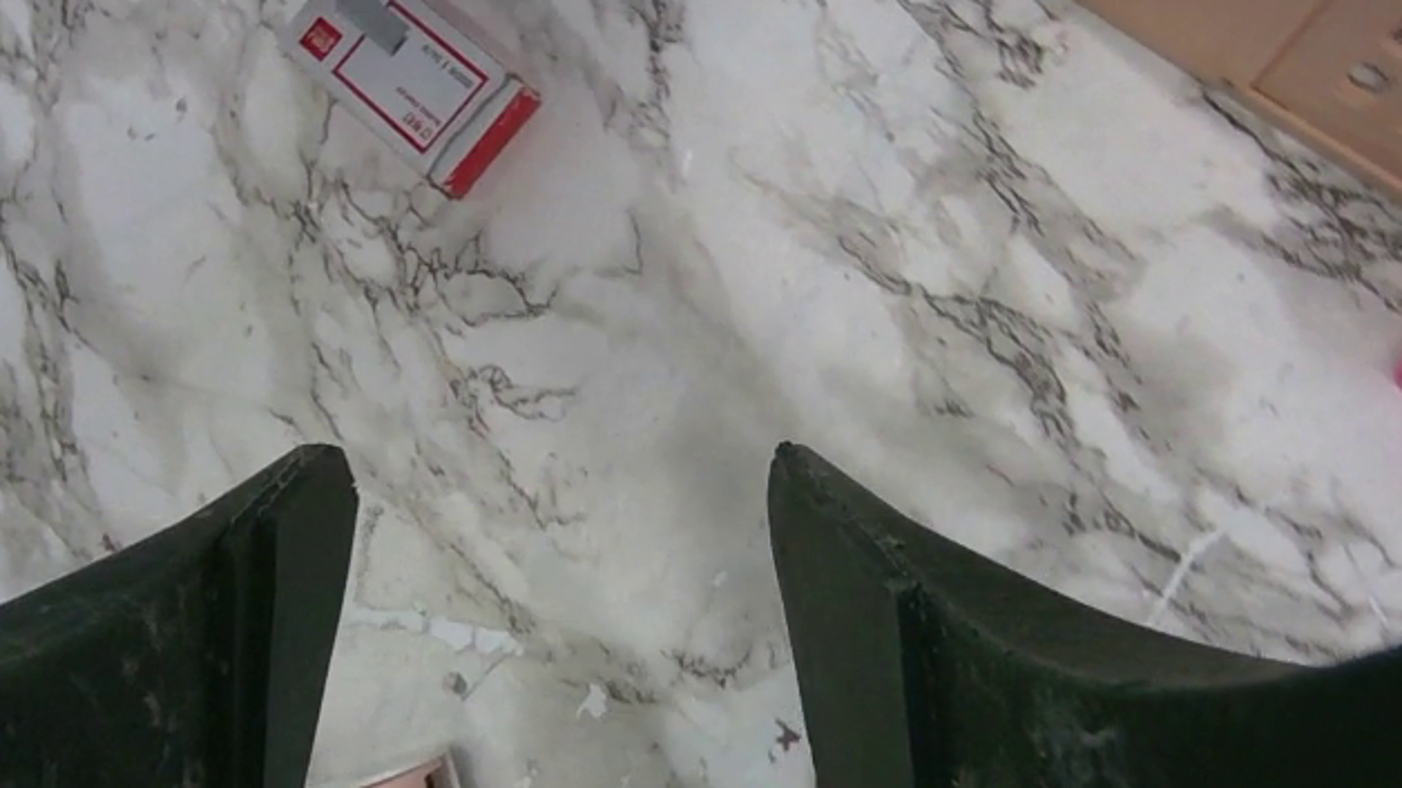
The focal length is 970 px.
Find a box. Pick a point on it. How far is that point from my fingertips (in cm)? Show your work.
Where the fingertips would meet: at (556, 466), depth ≈ 14.9 cm
Box: at (405, 68), depth ≈ 26.4 cm
Forward = object depth - fingertip depth = 26.4 - 14.9 = 11.5 cm
Right of the fingertips ≈ -4.5 cm
Down from the fingertips ≈ -9.4 cm
Total distance = sqrt(forward^2 + right^2 + down^2) = sqrt(11.5^2 + (-4.5)^2 + (-9.4)^2) = 15.5 cm
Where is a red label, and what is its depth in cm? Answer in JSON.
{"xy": [318, 41], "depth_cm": 27.4}
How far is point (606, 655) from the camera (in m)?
0.238
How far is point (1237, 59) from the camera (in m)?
0.201
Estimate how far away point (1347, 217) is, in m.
0.204
